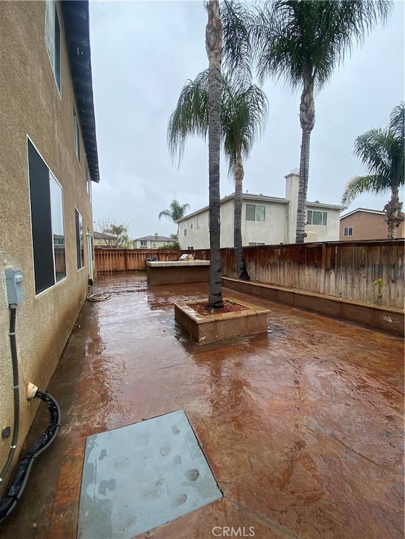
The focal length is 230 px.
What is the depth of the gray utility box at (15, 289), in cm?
150.4
